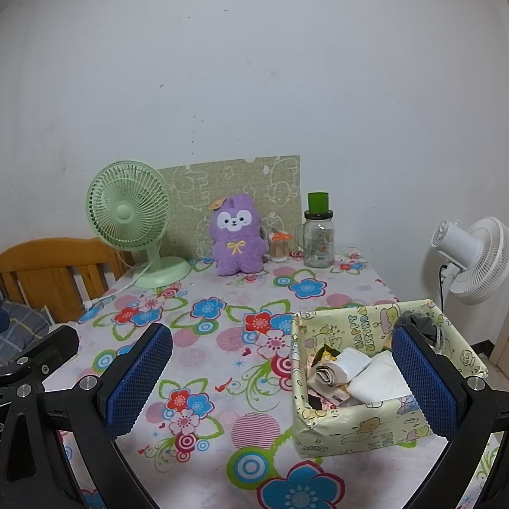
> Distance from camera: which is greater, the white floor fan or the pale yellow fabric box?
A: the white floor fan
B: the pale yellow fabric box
A
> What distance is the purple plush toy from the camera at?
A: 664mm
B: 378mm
A
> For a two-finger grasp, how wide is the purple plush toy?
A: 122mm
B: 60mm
A
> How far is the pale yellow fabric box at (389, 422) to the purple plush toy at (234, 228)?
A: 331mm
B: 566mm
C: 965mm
B
